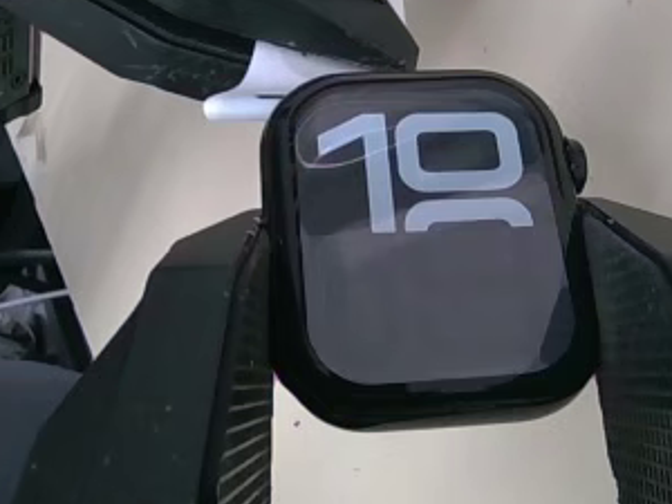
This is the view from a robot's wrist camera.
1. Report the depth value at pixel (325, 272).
94 mm
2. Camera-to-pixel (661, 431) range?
76 mm
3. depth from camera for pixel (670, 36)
133 mm
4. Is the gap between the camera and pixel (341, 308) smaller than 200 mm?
yes
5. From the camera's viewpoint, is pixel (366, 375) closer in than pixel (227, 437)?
no
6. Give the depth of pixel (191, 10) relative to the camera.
105 mm
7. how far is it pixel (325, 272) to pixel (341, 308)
4 mm
